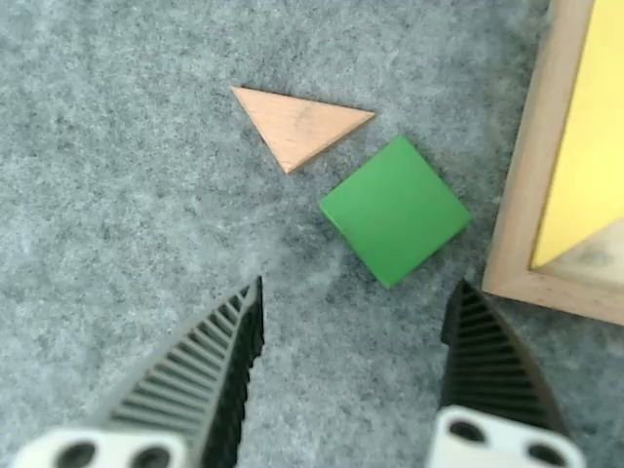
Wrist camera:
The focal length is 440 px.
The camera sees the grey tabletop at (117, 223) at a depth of 0.159 meters.
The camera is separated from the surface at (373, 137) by 0.151 meters.
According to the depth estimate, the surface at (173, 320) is 0.158 meters from the camera.
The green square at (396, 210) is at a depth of 0.140 meters.
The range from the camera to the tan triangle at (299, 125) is 0.146 meters.
